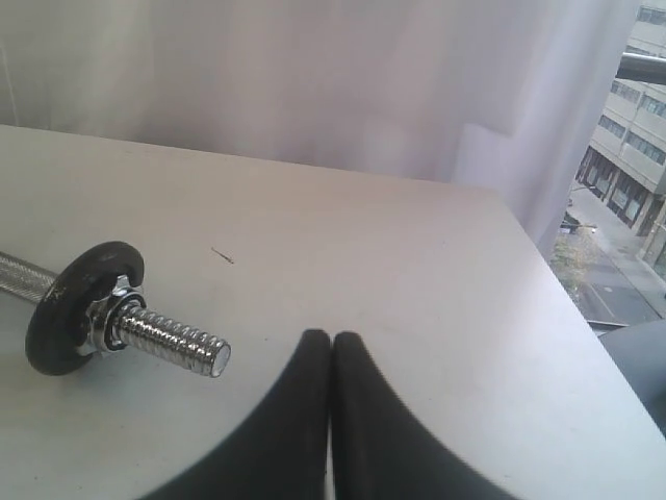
Give the pixel coordinates of the chrome collar nut. -> (x=103, y=313)
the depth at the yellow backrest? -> can't see any yellow backrest
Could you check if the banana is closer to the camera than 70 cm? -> not found
Find the distance between pixel (x=560, y=479) and the camera. -> about 31.0 cm
